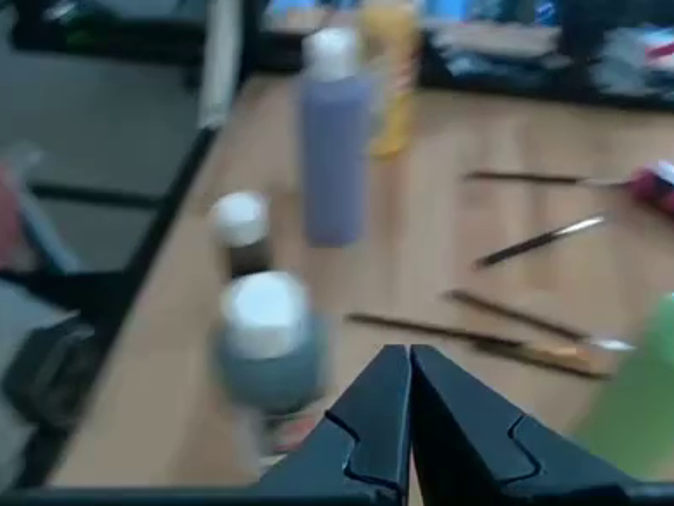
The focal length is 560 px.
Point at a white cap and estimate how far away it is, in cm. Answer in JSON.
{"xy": [263, 300], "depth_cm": 21.0}
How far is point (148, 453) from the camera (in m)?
0.333
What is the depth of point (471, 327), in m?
0.408
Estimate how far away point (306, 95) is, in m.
0.362
